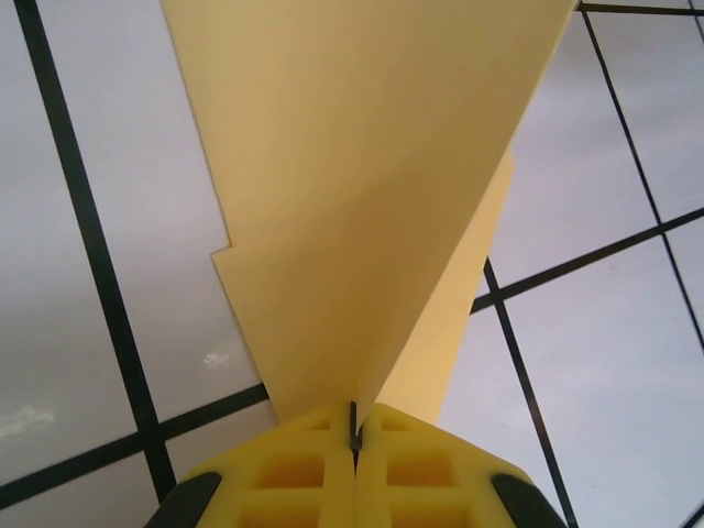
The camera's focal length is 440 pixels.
* **the surface at (653, 404) range from camera (mm):** 157
* **folded yellow paper position in the image:** (363, 198)
* **the surface at (435, 348) ↔ the surface at (124, 254) distance (mm):** 80
